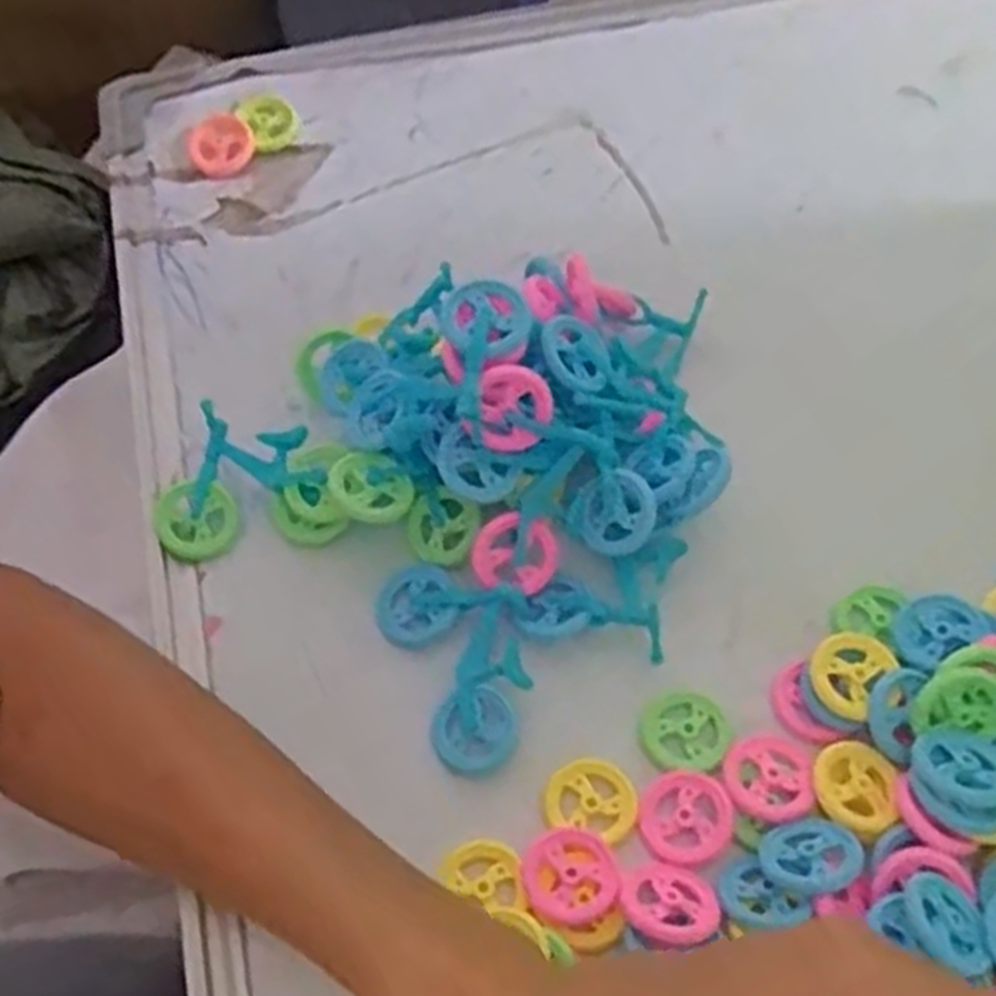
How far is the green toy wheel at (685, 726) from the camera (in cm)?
36.9
